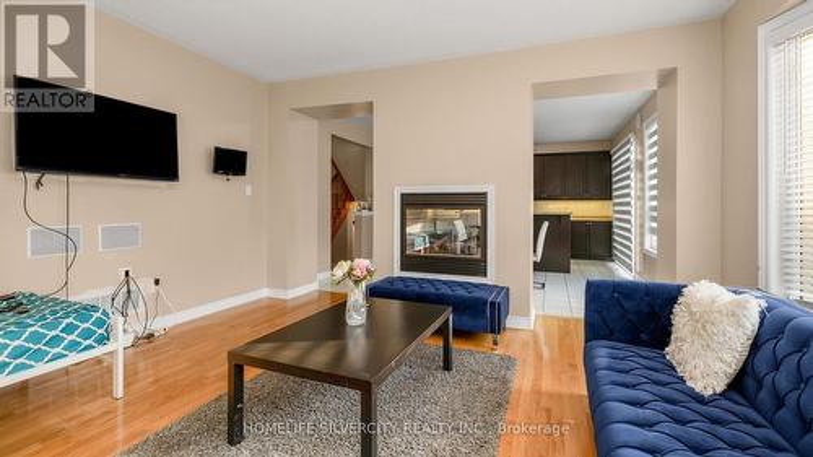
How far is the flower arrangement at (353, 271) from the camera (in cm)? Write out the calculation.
Endpoints: (331, 271), (374, 271)
Real span ≈ 24.9 cm
Apparent span = 374 - 331 = 43 px
Focal length ≈ 370 px
Depth = focal length × real span / apparent span = 370 × 24.9 / 43 = 214.3 cm
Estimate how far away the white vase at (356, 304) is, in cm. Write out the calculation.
Endpoints: (358, 283), (355, 326)
Real span ≈ 25.6 cm
Apparent span = √((358 - 355)² + (326 - 283)²) = 43 px
Depth = focal length × real span / apparent span = 370 × 25.6 / 43 = 220.3 cm
